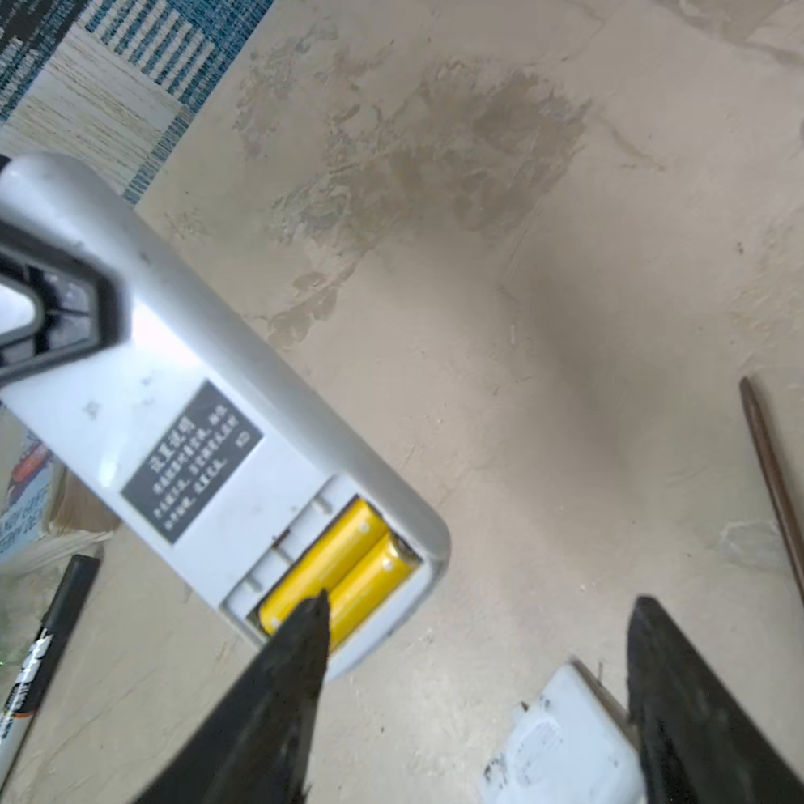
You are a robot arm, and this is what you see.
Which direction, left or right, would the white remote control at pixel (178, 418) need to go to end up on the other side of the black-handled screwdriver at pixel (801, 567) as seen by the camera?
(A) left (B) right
B
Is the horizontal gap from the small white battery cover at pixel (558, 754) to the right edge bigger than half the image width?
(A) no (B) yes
A
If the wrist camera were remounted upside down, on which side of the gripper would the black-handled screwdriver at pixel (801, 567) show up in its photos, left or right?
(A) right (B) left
B
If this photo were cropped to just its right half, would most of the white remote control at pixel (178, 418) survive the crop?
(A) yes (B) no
B
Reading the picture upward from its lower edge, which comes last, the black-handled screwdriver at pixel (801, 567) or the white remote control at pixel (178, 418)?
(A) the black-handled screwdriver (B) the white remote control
B
